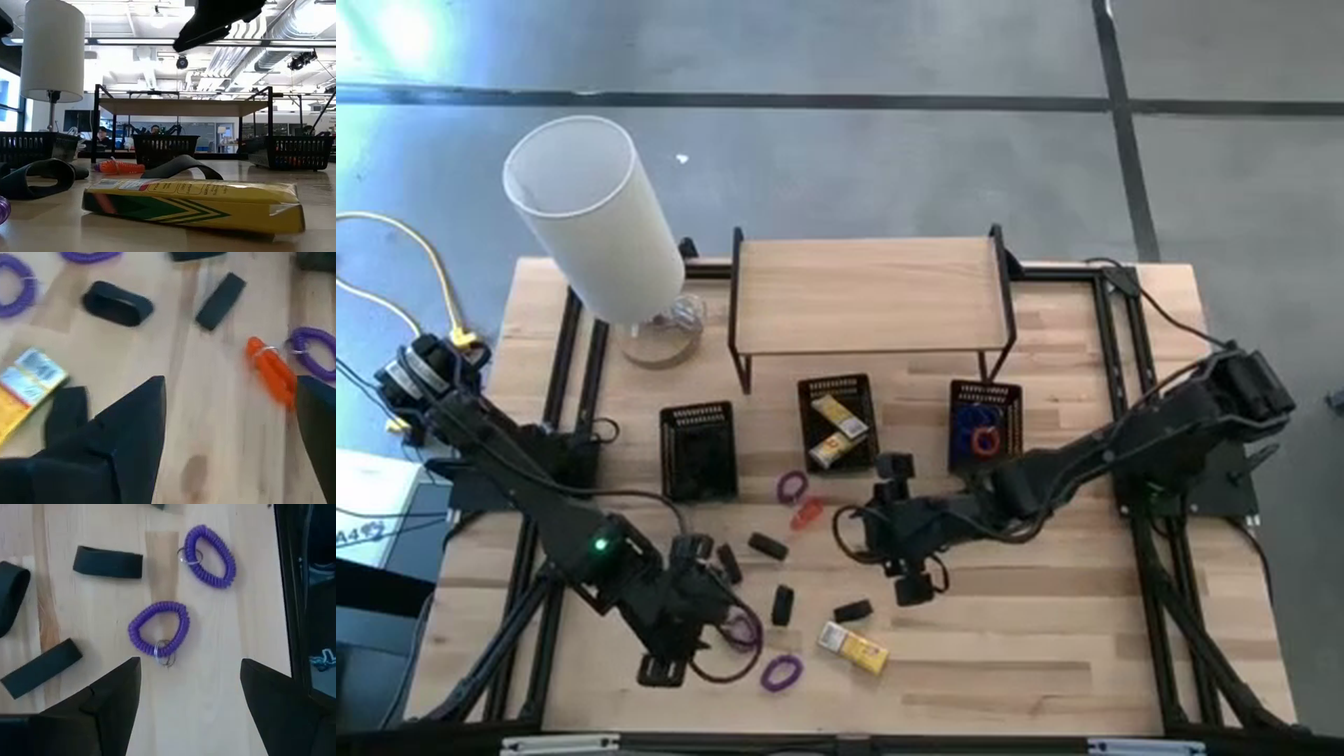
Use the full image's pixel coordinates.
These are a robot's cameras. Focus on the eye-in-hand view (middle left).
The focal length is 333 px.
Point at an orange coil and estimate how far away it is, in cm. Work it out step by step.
Location: (270, 372)
Edges: (261, 381), (286, 364)
Size in pixels = √((286 - 261)² + (381 - 364)²) = 30 px
Actual size ≈ 2.5 cm
Distance = focal length × actual size / size in pixels = 333 × 2.5 / 30 = 27.8 cm
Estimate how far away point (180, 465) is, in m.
0.234
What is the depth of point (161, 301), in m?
0.291
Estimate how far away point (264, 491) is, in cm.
23.6
